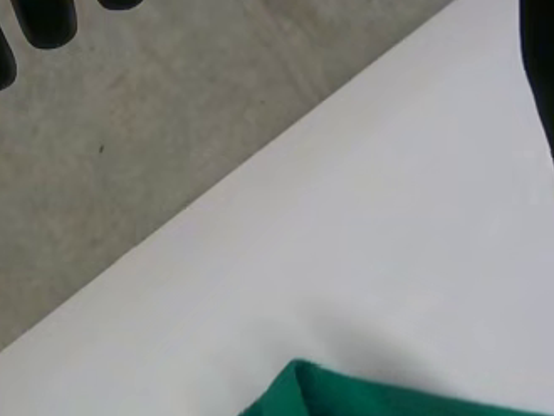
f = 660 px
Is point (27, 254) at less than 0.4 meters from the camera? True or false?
False
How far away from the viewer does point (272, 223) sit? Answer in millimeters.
512 millimeters
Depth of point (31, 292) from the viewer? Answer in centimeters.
66.2 centimeters
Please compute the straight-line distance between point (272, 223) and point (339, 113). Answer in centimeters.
17.8 centimeters
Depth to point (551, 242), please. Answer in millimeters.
305 millimeters
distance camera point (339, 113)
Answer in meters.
0.642 meters
